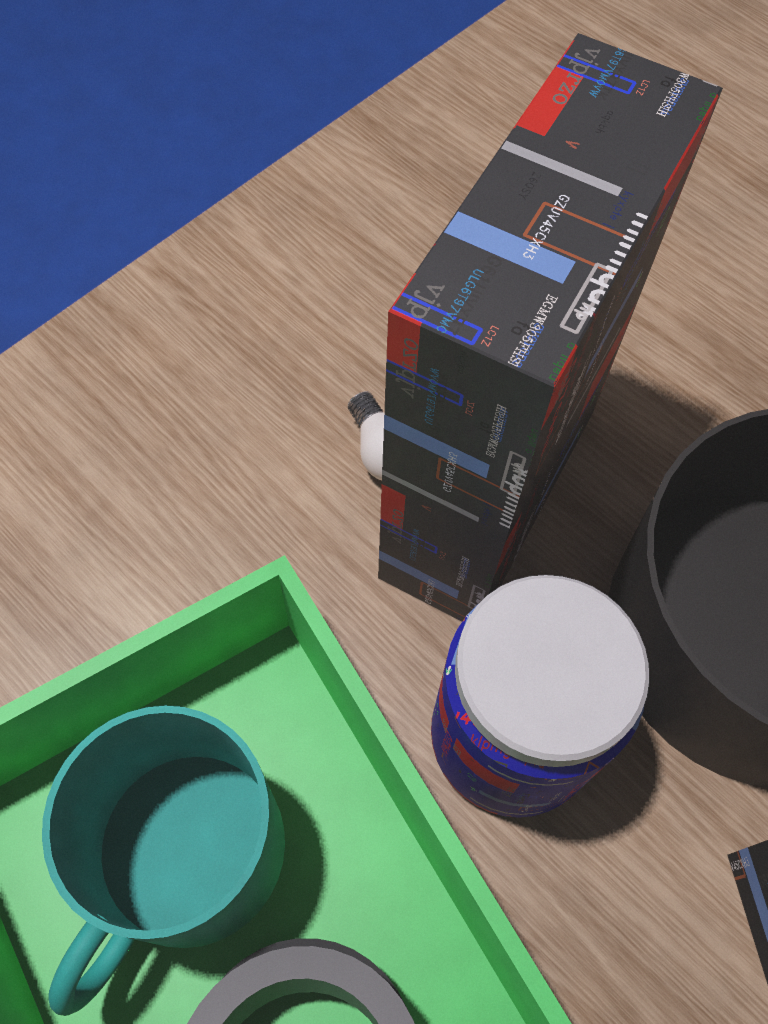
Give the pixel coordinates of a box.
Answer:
[526, 316]

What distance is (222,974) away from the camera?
452 mm

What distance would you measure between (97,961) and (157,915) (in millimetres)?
36

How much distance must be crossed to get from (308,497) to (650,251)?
23.6 centimetres

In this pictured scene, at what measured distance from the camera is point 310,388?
1.956ft

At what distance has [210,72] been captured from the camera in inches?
62.80

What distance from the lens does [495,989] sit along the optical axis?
1.483 feet

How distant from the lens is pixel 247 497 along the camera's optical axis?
0.563 m

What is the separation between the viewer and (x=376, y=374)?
60.2 centimetres

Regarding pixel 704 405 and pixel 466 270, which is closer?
pixel 466 270

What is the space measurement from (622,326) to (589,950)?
0.976 ft

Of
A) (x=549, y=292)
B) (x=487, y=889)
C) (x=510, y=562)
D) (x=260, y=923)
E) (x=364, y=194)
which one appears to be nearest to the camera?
(x=549, y=292)

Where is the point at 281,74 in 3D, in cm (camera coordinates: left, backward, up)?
(16.6, -159.6, 71.0)

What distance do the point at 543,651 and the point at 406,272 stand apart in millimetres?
323

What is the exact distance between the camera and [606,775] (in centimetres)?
49.8

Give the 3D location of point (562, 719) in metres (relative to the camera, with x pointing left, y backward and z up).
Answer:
(-0.070, -0.385, -0.081)

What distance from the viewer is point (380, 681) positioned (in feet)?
1.698

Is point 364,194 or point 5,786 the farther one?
point 364,194

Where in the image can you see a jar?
(537,694)
